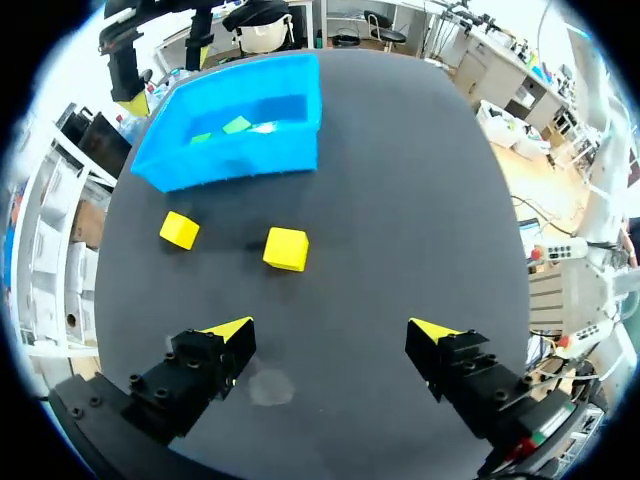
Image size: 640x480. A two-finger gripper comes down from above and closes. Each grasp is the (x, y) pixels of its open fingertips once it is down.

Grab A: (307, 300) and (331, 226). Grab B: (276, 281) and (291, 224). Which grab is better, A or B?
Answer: B

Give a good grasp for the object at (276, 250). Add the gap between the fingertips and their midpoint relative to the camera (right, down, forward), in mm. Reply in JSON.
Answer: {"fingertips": [[262, 248], [318, 257]], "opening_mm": 54, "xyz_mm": [-37, 8, 192]}

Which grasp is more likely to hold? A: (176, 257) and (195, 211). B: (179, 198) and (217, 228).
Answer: A

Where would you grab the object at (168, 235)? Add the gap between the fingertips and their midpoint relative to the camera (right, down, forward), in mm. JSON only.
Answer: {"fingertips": [[175, 255], [194, 212]], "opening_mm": 54, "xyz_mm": [-166, -12, 199]}

